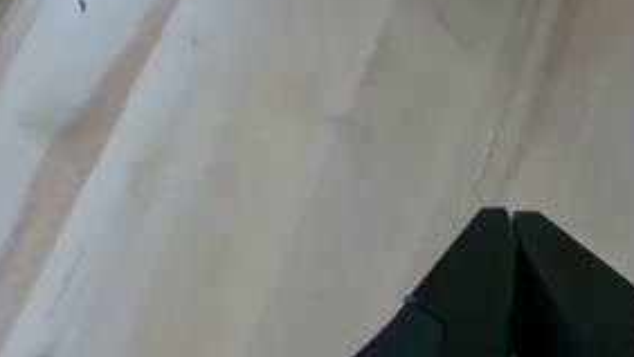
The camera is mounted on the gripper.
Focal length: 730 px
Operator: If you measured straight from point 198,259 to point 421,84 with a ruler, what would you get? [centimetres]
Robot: 10.5 centimetres
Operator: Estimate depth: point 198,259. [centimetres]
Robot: 28.3 centimetres
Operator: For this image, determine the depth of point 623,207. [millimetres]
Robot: 242 millimetres
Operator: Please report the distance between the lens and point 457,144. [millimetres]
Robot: 265 millimetres
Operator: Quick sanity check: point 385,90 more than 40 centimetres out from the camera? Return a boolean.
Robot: false
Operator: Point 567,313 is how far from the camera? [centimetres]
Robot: 7.1 centimetres
